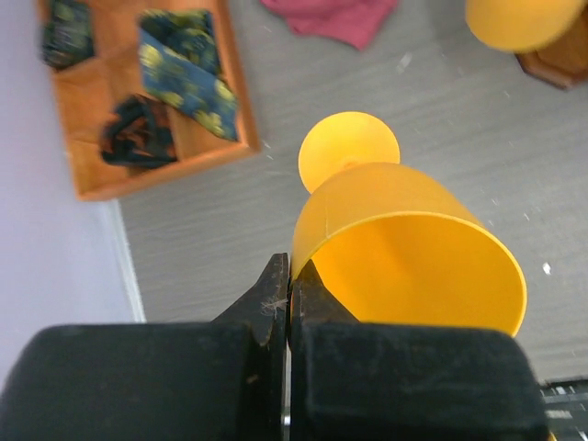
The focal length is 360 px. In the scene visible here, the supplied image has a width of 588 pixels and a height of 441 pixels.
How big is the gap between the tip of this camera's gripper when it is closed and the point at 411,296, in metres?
0.061

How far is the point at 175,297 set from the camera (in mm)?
503

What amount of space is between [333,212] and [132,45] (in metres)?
0.456

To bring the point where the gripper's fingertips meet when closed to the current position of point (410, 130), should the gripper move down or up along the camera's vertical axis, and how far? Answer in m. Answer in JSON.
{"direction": "up", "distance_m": 0.122}

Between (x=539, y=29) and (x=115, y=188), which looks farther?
(x=115, y=188)

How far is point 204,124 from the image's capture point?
17.72 inches

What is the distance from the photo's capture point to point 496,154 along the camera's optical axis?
383 mm

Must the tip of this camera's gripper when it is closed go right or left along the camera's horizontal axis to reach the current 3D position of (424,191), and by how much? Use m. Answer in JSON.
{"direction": "right", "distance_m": 0.048}

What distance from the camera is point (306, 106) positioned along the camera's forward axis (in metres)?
0.440

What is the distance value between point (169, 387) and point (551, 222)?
17.30 inches

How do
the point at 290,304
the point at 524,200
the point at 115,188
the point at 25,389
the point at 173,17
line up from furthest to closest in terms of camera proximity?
the point at 115,188 → the point at 173,17 → the point at 524,200 → the point at 290,304 → the point at 25,389

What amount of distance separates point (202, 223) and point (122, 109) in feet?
0.554

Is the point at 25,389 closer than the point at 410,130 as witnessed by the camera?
Yes

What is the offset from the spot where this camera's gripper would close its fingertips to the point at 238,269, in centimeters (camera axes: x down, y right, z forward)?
(4.5, -7.1, 32.5)

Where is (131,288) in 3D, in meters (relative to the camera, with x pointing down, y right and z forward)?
(0.098, -0.238, 0.526)

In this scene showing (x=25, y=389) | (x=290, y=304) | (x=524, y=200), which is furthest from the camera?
(x=524, y=200)

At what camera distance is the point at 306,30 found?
429 mm

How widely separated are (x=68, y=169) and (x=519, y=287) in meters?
0.584

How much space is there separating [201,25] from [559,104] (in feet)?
1.317

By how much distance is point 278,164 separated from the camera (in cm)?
45.3

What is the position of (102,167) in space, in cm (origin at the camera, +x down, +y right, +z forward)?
(-8.0, -28.0, 52.3)

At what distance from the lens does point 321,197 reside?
0.498 ft

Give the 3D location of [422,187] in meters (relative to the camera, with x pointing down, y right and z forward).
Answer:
(-0.012, 0.046, 0.129)

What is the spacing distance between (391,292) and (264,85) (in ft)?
1.179

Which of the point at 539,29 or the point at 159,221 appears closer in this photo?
the point at 539,29

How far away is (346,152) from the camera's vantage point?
0.258m

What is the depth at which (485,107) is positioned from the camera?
0.384m
